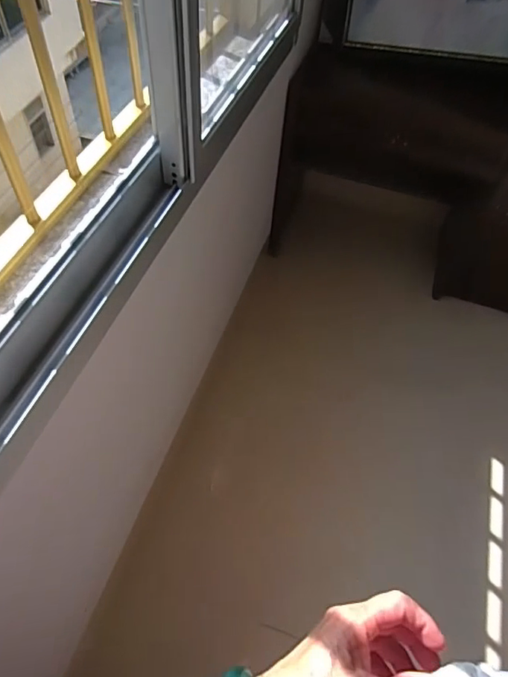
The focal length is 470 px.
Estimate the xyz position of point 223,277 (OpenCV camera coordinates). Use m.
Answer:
(-0.092, -0.185, 1.422)

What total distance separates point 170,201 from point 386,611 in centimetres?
63.0

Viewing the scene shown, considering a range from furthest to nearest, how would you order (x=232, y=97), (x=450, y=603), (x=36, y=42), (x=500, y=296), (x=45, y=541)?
(x=500, y=296) → (x=450, y=603) → (x=45, y=541) → (x=232, y=97) → (x=36, y=42)

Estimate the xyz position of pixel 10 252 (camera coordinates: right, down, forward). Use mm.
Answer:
(-360, -128, 701)

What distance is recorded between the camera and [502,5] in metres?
1.160

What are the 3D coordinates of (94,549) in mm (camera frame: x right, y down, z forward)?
(-355, 469, 1068)

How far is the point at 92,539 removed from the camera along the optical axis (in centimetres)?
106.9

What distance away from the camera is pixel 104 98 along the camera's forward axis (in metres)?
0.796

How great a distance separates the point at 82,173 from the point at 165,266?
1.587 ft

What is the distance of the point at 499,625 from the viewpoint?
3.690 feet

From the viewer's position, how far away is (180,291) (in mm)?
1327

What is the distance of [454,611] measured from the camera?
3.758ft

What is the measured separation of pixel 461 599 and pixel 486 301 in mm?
960

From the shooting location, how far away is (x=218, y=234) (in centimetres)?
136.9

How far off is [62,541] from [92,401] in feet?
0.990

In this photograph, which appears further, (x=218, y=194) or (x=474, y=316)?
(x=474, y=316)

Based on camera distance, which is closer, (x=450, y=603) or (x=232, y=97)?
(x=232, y=97)

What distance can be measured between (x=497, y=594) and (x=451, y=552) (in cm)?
13.3

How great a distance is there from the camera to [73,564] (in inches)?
40.28

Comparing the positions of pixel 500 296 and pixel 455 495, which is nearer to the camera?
pixel 455 495

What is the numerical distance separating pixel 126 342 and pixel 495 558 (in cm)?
109.3

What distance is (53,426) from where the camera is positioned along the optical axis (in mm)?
1035

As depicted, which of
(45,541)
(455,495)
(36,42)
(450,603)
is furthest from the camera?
(455,495)
